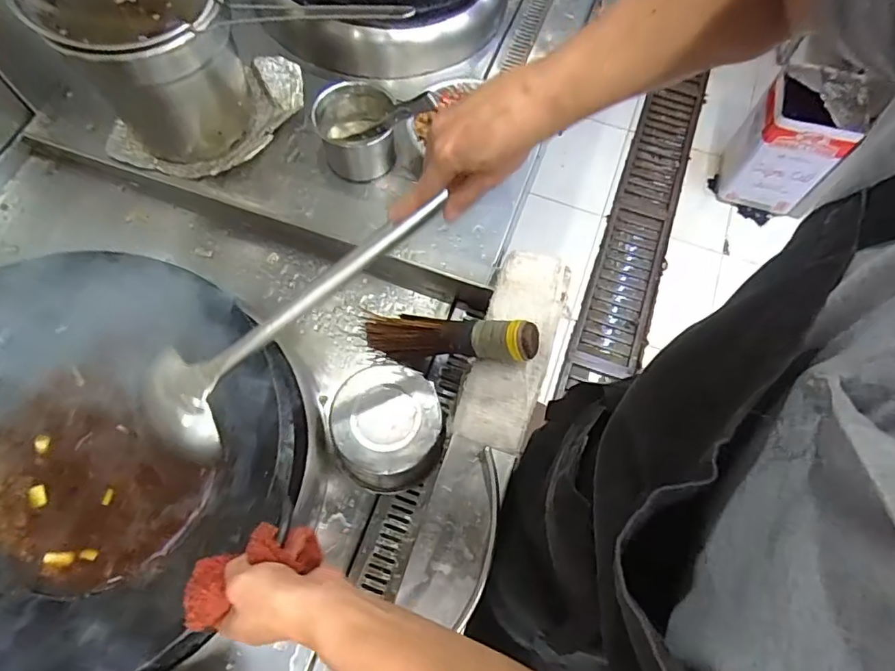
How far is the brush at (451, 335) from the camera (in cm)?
70.9
